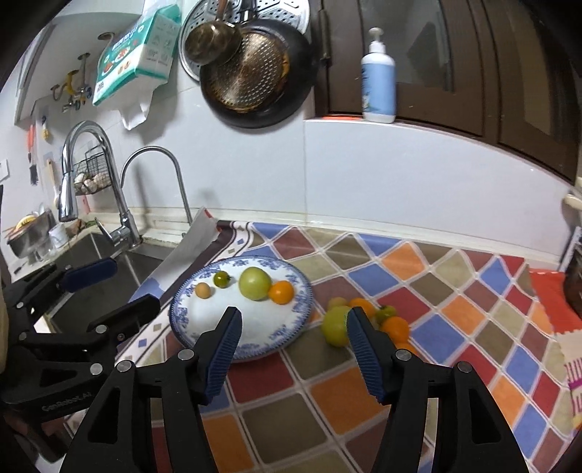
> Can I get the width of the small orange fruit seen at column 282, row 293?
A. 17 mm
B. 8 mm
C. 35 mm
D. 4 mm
C
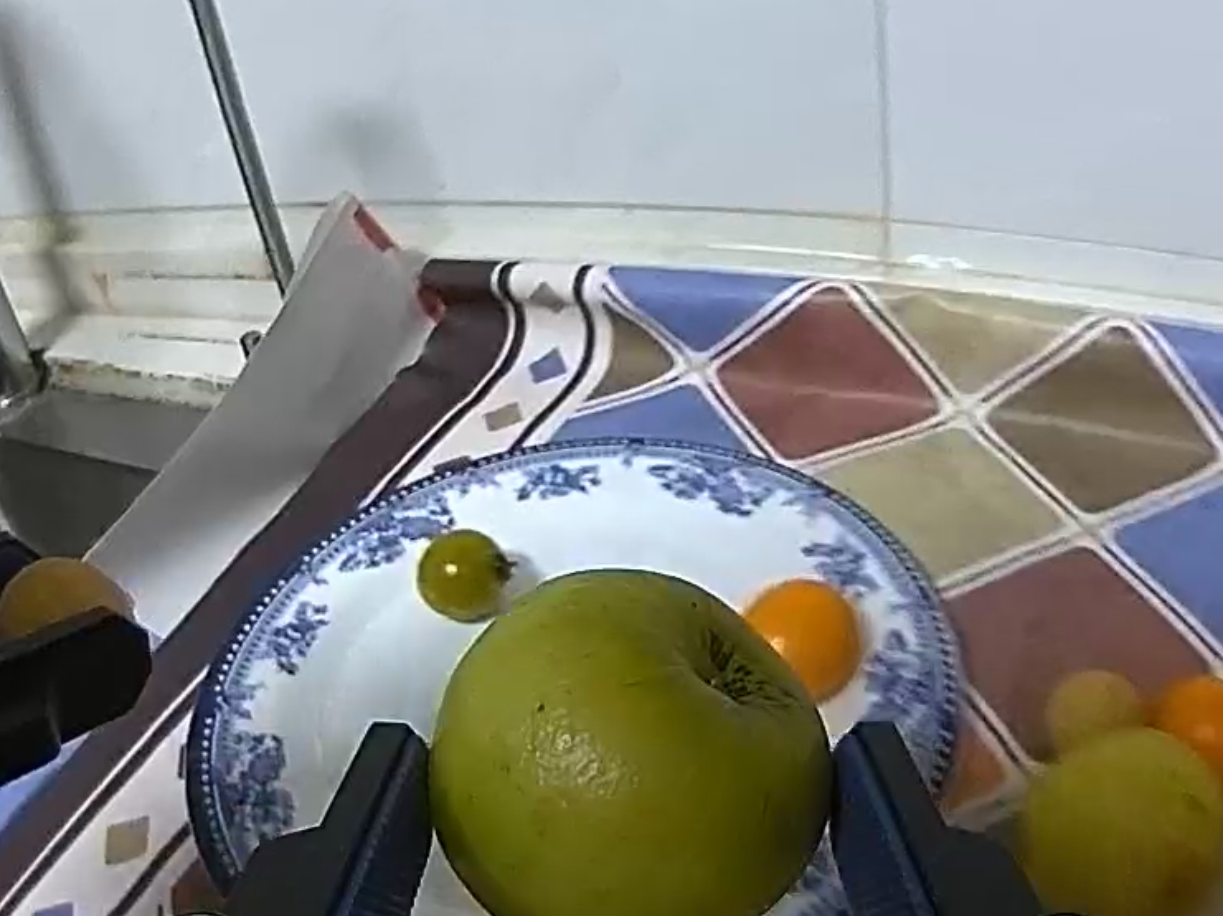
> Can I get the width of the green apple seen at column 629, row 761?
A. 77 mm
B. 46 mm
B
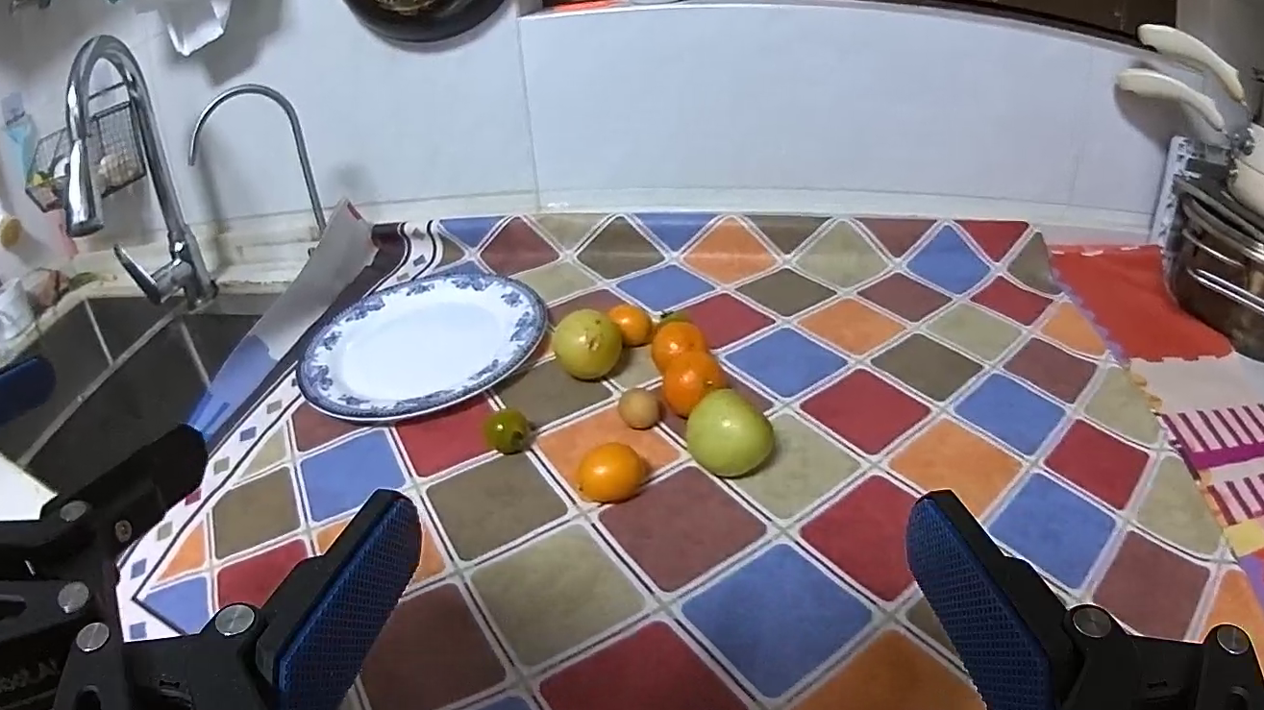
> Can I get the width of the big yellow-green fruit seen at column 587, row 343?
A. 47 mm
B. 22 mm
A
